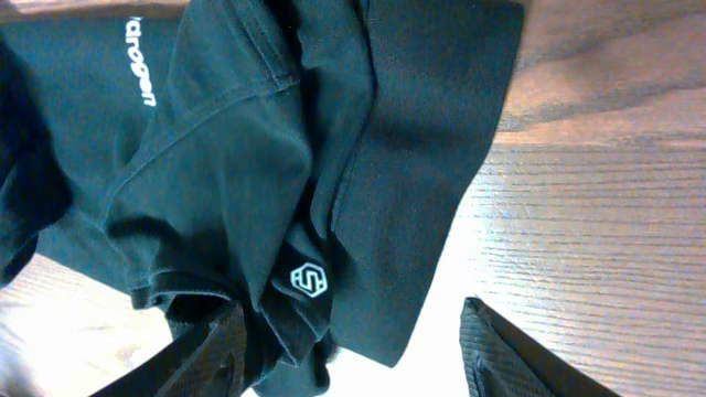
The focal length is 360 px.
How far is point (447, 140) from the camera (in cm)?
16.4
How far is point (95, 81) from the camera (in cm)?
22.1
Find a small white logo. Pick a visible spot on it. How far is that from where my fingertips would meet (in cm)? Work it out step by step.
Where the fingertips would meet: pixel (348, 328), depth ≈ 9.5 cm
Small white logo: pixel (307, 277), depth ≈ 17.8 cm
Forward = object depth - fingertip depth = 17.8 - 9.5 = 8.3 cm
Right of the fingertips ≈ -2.1 cm
Down from the fingertips ≈ 0.5 cm
Distance = √(forward² + right² + down²) = √(8.3² + (-2.1)² + 0.5²) = 8.6 cm
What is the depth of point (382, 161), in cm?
17.1
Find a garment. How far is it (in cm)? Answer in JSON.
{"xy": [270, 127], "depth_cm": 17.5}
